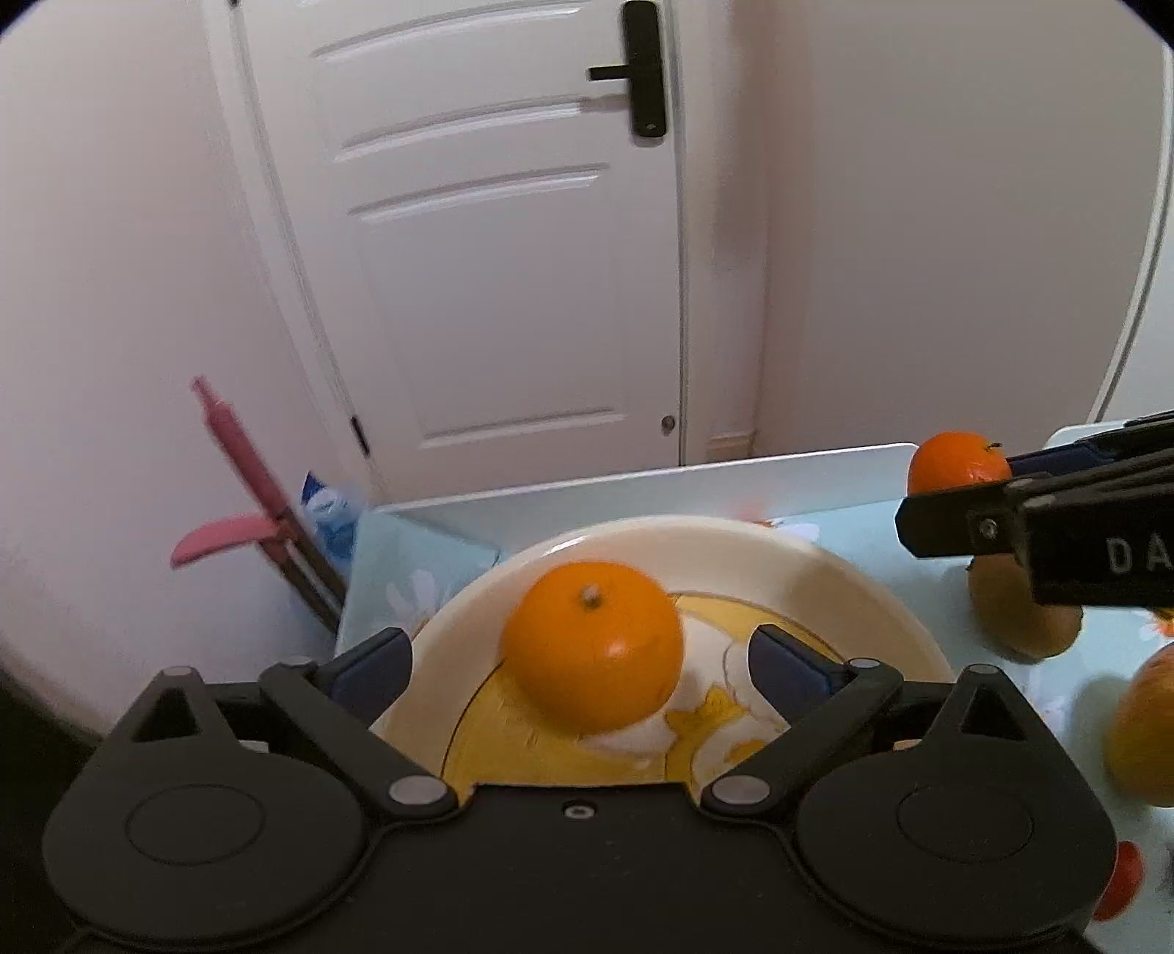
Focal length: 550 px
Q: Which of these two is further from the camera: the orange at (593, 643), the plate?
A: The plate
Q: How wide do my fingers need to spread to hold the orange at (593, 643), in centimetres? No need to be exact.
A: About 6 cm
